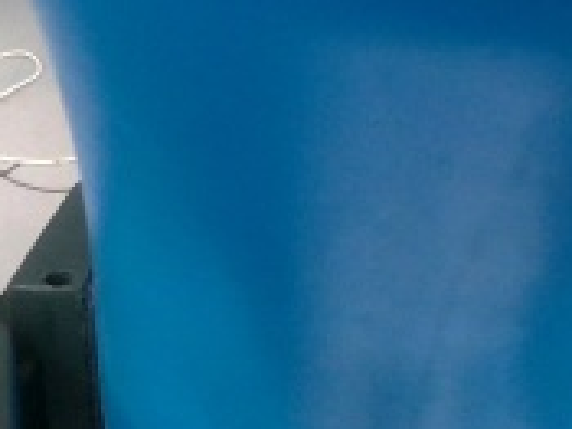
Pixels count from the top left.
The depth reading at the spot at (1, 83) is 2.10 metres.
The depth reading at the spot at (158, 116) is 0.05 metres.
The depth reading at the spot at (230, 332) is 0.06 metres.
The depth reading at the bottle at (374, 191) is 0.05 metres.
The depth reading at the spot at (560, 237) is 0.06 metres.
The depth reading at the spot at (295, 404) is 0.06 metres.
